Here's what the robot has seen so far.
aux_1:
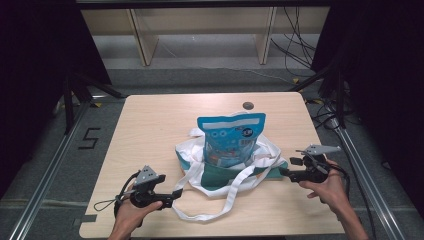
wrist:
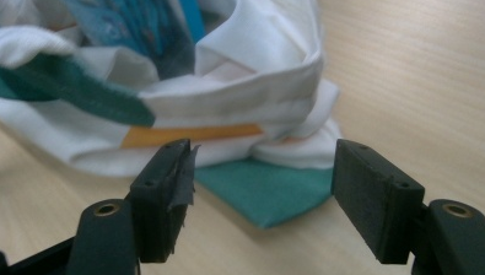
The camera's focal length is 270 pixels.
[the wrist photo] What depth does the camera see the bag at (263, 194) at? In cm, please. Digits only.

16.9

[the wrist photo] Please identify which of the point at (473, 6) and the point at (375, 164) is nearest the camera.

point at (375, 164)

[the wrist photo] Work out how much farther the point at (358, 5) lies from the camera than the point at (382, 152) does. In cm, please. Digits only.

7.4

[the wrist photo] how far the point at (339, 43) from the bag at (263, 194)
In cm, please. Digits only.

15.3

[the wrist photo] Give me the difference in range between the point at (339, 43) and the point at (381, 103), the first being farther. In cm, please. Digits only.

3.4

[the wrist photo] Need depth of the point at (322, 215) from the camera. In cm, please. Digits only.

16.6

